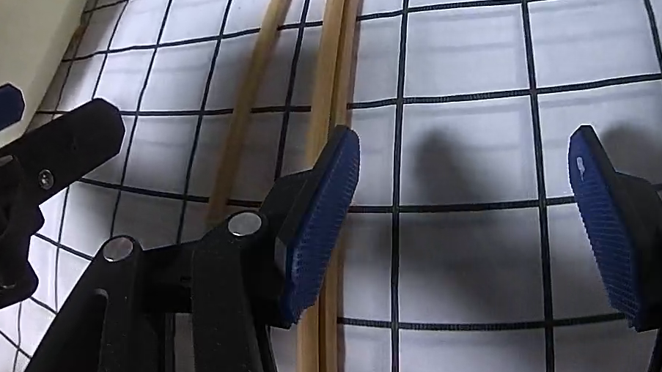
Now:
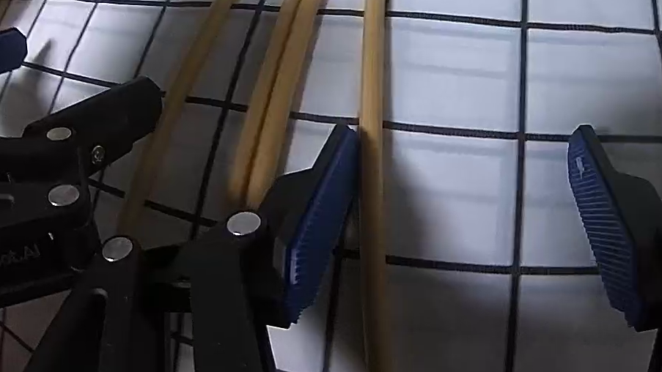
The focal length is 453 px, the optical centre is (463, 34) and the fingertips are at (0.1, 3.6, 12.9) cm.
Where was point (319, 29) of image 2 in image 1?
[359, 33]
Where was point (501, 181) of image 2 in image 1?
[520, 131]
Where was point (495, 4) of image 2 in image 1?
out of view
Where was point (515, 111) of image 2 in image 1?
[525, 71]
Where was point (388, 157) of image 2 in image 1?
[425, 128]
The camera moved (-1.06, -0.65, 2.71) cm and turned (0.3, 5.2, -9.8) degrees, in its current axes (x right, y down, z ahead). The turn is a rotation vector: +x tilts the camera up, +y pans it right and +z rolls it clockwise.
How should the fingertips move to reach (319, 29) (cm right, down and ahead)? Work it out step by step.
In image 1: (359, 33)
Lens distortion: too large to triangulate
Depth ≈ 14.8 cm
Right of the camera ≈ -4.9 cm
Down from the camera ≈ -0.2 cm
Offset = (right, down, depth) - fingertips = (-4.9, -0.2, 14.8) - (0.1, 3.6, 12.9) = (-5.0, -3.8, 1.9) cm
Would closing now pinch that exact spot? no
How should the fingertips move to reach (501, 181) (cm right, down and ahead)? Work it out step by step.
In image 1: (520, 131)
Lens distortion: too large to triangulate
Depth ≈ 12.1 cm
Right of the camera ≈ 1.0 cm
Down from the camera ≈ 4.1 cm
Offset = (right, down, depth) - fingertips = (1.0, 4.1, 12.1) - (0.1, 3.6, 12.9) = (0.9, 0.5, -0.8) cm
Would closing now pinch that exact spot? yes
